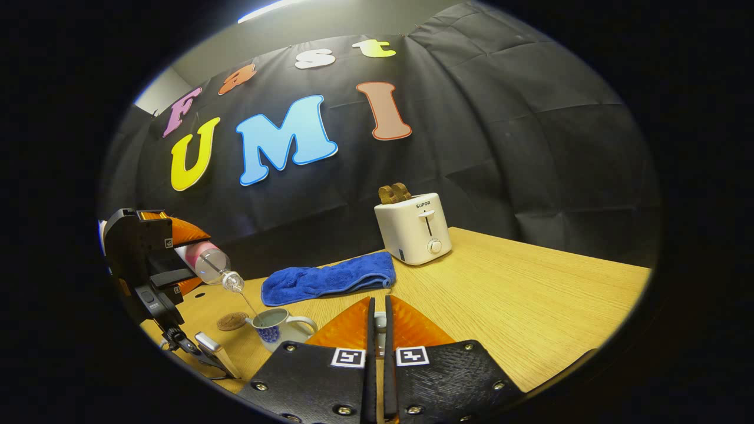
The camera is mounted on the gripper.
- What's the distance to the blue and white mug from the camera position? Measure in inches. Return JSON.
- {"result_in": 6.1}
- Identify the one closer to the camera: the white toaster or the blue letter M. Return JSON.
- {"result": "white toaster"}
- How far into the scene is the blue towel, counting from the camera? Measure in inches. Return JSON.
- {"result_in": 14.3}
